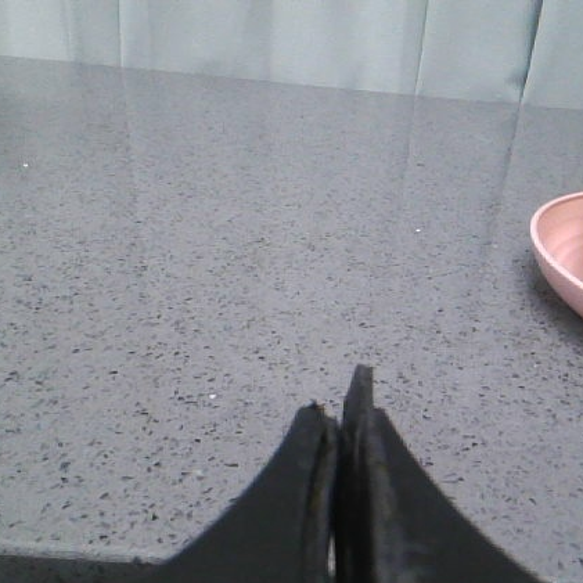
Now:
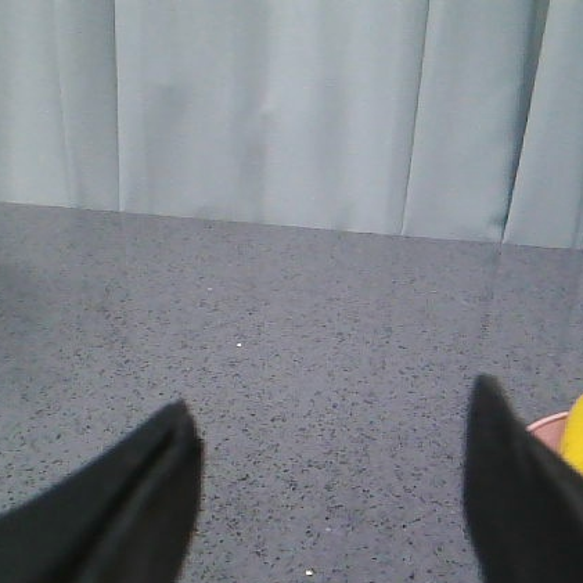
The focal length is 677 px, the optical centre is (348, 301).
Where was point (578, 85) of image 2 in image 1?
out of view
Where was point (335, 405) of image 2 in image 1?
[353, 198]
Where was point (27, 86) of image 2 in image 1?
out of view
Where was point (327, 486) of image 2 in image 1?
[347, 249]
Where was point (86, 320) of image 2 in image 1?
[88, 133]
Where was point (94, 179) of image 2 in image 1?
[94, 29]
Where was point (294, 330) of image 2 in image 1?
[306, 149]
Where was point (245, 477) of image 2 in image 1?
[260, 239]
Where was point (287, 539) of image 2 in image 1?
[307, 280]
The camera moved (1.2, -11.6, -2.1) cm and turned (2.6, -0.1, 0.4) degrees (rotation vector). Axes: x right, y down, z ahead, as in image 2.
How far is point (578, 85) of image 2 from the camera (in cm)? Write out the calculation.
Same point in image 1: out of view, so can't triangulate
Estimated depth ≈ 69.6 cm
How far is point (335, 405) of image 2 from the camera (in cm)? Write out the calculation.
Same point in image 1: (353, 198)
Lens distortion: small
Without the rotation = (353, 198) rotated by (-2.6, 0.1, -0.4) degrees = (354, 229)
Disparity in y = 229 - 405 = -176 px
Pixels from centre = 229 - 301 = -72 px
Depth = (focal length * move down - pixels from centre * move ahead) / disparity = (677 * (-11.6) - (-72) * (-2.1)) / (-176) = (-7853.2 - 151.2) / (-176) = -8004.4 / (-176) = 45.5 cm
